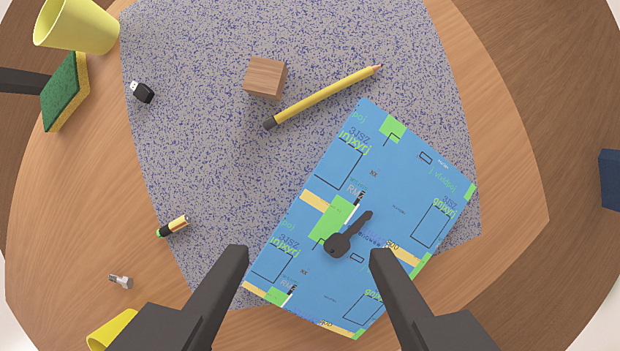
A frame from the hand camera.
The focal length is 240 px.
What depth does the camera see the book at pixel x=336, y=199 at?
A: 411 mm
B: 194 mm
B
500 mm: is the battery at pixel x=173, y=226 farther than that from the camera?
A: Yes
B: No
B
Looking at this photo, what's the depth of the plug at pixel x=142, y=92?
A: 189 mm
B: 358 mm
C: 678 mm
D: 99 mm
A
What's the depth to the spot at pixel x=314, y=141?
A: 207 mm
B: 534 mm
C: 333 mm
D: 129 mm
A
Find the distance between the key at pixel x=343, y=239 and the camera.
A: 195 mm
B: 443 mm
C: 294 mm
D: 667 mm
A
Depth of the cup at pixel x=110, y=330 from the viewer?
A: 178 mm
B: 283 mm
C: 112 mm
D: 70 mm
A
